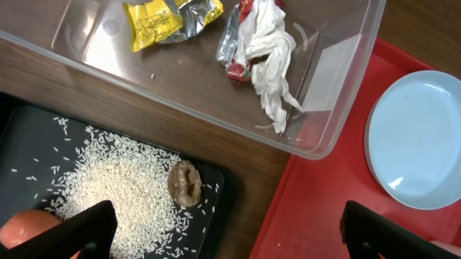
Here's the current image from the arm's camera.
The TCP reaches the yellow wrapper located at (154, 21) after a tool-frame translation of 8.2 centimetres left, 6.8 centimetres up and 20.7 centimetres forward.
The separation between the fingertips and the red tray located at (322, 183) measures 24.7 centimetres.
To be level with the light blue bowl located at (413, 124), the gripper must still advance 22.7 centimetres.
With respect to the fingers, the light blue bowl located at (413, 124) is located on the right.
